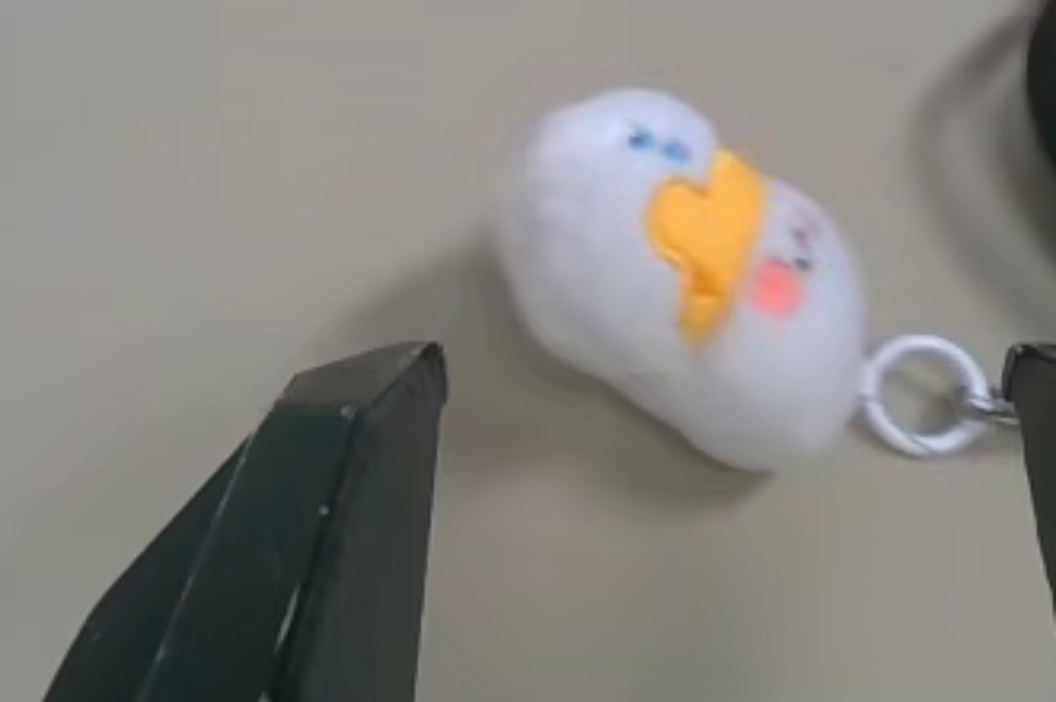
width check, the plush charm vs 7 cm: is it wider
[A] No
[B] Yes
A

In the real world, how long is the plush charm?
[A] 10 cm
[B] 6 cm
B

